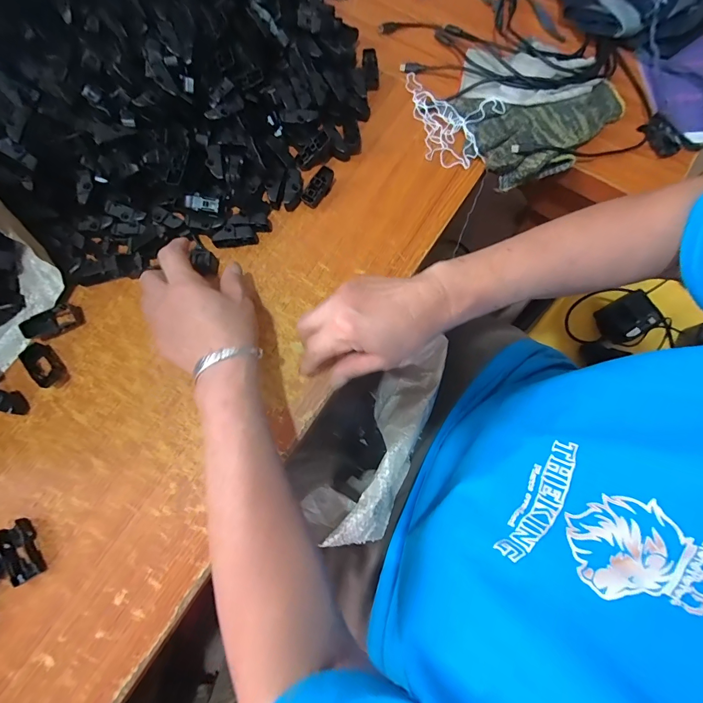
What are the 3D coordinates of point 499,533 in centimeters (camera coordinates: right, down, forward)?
(10.1, 12.4, 25.4)

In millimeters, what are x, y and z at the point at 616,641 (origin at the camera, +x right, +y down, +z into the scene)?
(122, 133, 170)

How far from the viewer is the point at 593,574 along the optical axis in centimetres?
20.1

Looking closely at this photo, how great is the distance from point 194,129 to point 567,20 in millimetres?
496

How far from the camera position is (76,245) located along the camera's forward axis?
404mm

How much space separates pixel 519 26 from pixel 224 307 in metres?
0.54

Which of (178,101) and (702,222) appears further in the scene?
(178,101)

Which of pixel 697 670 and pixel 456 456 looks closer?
pixel 697 670

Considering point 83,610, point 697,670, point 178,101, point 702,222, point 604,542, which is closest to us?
point 697,670

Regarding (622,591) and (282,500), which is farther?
(282,500)

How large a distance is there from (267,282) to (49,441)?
0.27 meters

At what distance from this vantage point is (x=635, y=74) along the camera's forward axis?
18.29 inches

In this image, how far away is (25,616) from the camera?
335mm

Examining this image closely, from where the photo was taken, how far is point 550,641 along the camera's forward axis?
182 mm

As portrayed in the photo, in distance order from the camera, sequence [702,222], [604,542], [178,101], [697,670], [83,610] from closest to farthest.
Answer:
[697,670], [604,542], [702,222], [83,610], [178,101]

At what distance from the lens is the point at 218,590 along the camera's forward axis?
24.7 cm

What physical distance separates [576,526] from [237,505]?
0.22 metres

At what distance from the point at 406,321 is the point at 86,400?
33.7 centimetres

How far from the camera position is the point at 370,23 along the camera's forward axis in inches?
19.51

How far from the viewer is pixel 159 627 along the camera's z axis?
0.33m

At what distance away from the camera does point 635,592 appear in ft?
0.60

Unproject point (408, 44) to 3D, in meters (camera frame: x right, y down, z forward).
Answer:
(0.074, -0.402, 0.485)

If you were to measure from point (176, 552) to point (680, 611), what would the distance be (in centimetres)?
36.4
